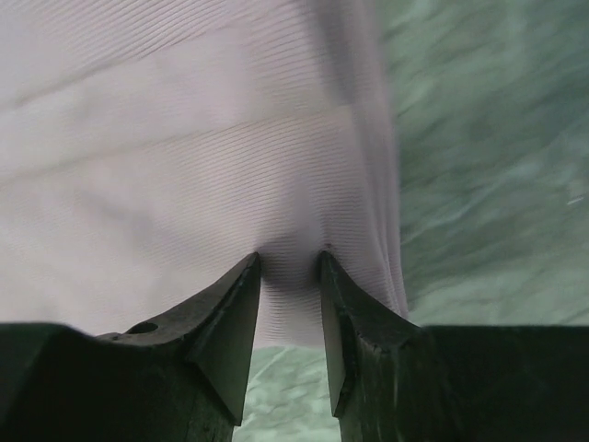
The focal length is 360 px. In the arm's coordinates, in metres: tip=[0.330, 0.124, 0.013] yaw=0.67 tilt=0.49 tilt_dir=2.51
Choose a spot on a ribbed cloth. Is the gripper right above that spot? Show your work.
Ribbed cloth: at (182, 137)
Going straight down, the gripper lands at: (289, 260)
Offset right in the image ~ -0.042 m
Offset up in the image ~ 0.050 m
Image right, in the arm's axes = (cos(yaw), sin(yaw)) = (cos(0.67), sin(0.67)) = (0.784, 0.621)
Image up, in the arm's axes = (-sin(yaw), cos(yaw)) = (-0.621, 0.784)
Move = offset right * image right + offset up * image up = -0.042 * (0.784, 0.621) + 0.050 * (-0.621, 0.784) = (-0.064, 0.013) m
Target = tip + move = (0.330, 0.124) + (-0.064, 0.013) = (0.266, 0.137) m
Distance to move = sqrt((-0.064)**2 + 0.013**2) = 0.065 m
Lined up (within 0.02 m)? 0.065 >= 0.02, so no
